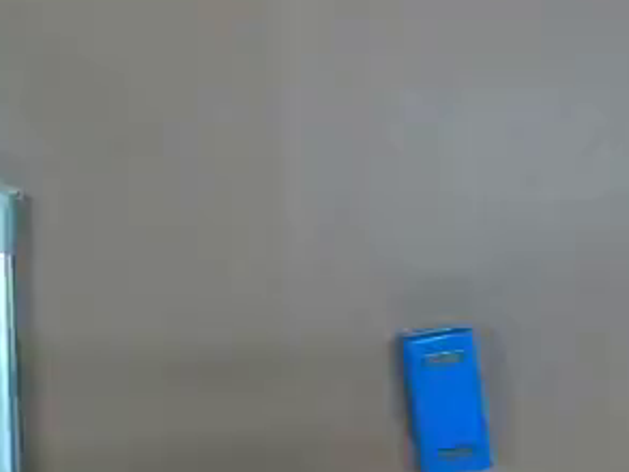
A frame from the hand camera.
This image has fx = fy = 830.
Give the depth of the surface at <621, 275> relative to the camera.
626 millimetres
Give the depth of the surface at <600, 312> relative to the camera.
627 millimetres
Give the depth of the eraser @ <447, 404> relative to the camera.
604 millimetres
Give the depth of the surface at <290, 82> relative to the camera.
644 millimetres
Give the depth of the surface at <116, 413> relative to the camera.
654 millimetres
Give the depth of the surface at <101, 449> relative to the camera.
655 millimetres
